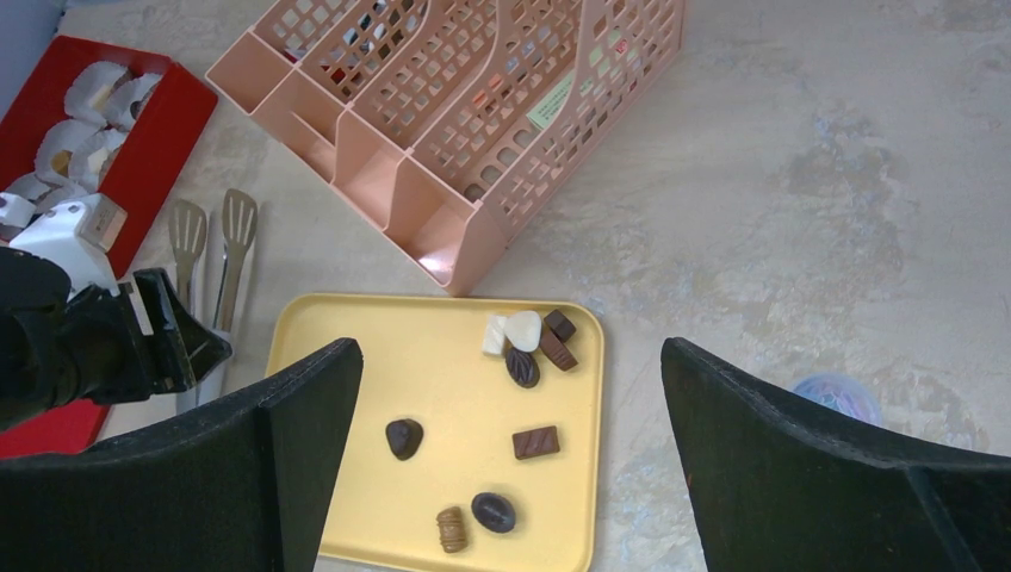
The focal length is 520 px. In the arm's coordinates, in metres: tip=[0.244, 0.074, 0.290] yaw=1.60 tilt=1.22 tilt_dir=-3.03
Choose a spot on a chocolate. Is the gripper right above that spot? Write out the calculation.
Chocolate: pixel (535, 443)
Where the gripper would land: (593, 421)
Error right in the image: about -0.045 m
Error up in the image: about -0.017 m
Image right, in the arm's axes = (cos(yaw), sin(yaw)) = (cos(1.60), sin(1.60)) = (-0.029, 1.000)
Image up, in the arm's axes = (-sin(yaw), cos(yaw)) = (-1.000, -0.029)
Move = error right * image right + error up * image up = -0.045 * (-0.029, 1.000) + (-0.017) * (-1.000, -0.029) = (0.018, -0.045) m
Target = tip + move = (0.244, 0.074) + (0.018, -0.045) = (0.262, 0.029) m
Length of the move = sqrt(0.018^2 + (-0.045)^2) = 0.048 m
Lined up (within 0.02 m)? 0.048 >= 0.02, so no
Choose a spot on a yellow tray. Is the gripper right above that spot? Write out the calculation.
Yellow tray: pixel (436, 384)
Where the gripper would land: (593, 421)
Error right in the image: about -0.133 m
Error up in the image: about 0.035 m
Image right, in the arm's axes = (cos(yaw), sin(yaw)) = (cos(1.60), sin(1.60)) = (-0.029, 1.000)
Image up, in the arm's axes = (-sin(yaw), cos(yaw)) = (-1.000, -0.029)
Move = error right * image right + error up * image up = -0.133 * (-0.029, 1.000) + 0.035 * (-1.000, -0.029) = (-0.031, -0.134) m
Target = tip + move = (0.244, 0.074) + (-0.031, -0.134) = (0.213, -0.060) m
Length of the move = sqrt((-0.031)^2 + (-0.134)^2) = 0.138 m
Lined up (within 0.02 m)? 0.138 >= 0.02, so no
